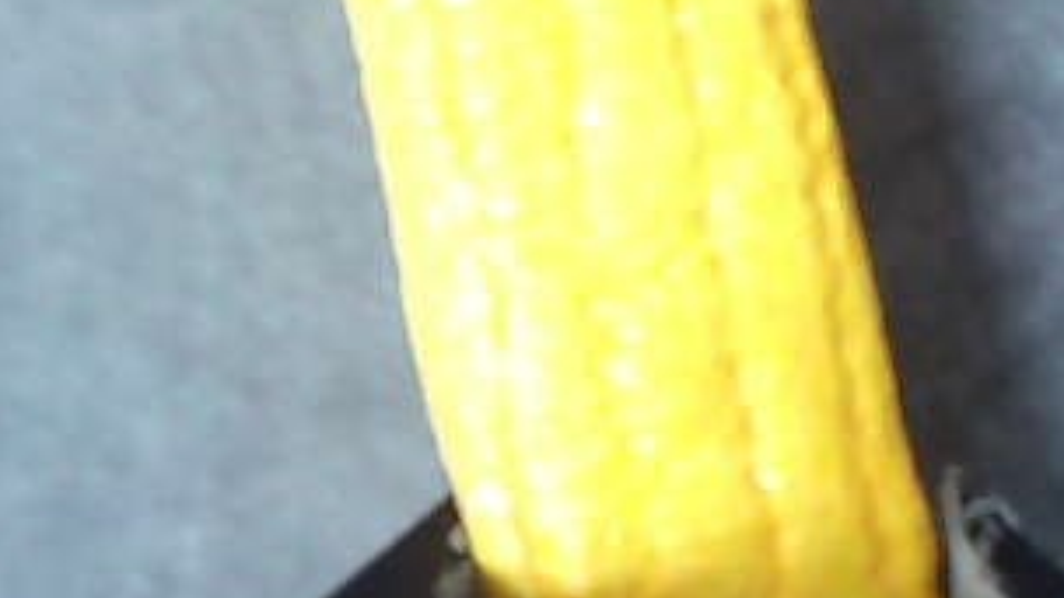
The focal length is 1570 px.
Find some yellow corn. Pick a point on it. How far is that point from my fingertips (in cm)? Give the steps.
Where the fingertips would meet: pixel (737, 537), depth ≈ 13.4 cm
Yellow corn: pixel (645, 316), depth ≈ 11.1 cm
Ahead = object depth - fingertip depth = 11.1 - 13.4 = -2.3 cm
Right of the fingertips ≈ -0.6 cm
Down from the fingertips ≈ -2.0 cm
Total distance = √(ahead² + right² + down²) = √((-2.3)² + (-0.6)² + (-2.0)²) = 3.1 cm
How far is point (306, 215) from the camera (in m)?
0.158
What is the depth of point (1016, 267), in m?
0.148
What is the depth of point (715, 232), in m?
0.113
